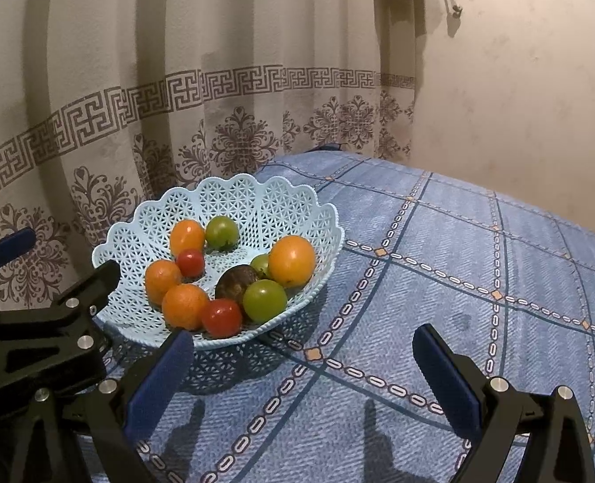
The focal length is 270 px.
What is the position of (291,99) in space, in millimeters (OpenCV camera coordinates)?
(-14, -305, 532)

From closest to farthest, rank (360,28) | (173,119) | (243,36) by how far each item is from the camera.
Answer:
(173,119) → (243,36) → (360,28)

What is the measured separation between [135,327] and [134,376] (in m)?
0.118

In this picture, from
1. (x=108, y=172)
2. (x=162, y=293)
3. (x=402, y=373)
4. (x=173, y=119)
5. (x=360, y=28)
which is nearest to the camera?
(x=402, y=373)

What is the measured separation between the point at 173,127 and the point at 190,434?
32.1 cm

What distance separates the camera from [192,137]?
31.2 centimetres

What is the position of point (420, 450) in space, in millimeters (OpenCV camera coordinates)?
(73, 125, 116)

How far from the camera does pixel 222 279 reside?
0.205 m

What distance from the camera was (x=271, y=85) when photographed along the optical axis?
15.79 inches

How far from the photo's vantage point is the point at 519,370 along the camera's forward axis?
5.63 inches

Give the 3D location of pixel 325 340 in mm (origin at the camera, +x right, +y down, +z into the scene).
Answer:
(21, 72, 189)

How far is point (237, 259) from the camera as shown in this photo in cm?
26.3

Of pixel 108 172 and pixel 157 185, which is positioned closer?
pixel 108 172

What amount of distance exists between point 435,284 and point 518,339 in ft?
0.318

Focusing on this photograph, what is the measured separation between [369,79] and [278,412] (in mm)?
726

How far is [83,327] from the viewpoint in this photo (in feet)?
0.272

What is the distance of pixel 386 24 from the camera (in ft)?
2.407

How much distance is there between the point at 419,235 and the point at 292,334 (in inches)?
7.12

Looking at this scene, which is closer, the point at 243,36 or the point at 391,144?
the point at 243,36

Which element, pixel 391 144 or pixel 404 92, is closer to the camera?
pixel 404 92

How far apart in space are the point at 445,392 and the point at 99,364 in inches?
5.01

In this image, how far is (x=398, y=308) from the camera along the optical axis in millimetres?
208

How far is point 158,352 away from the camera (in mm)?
79
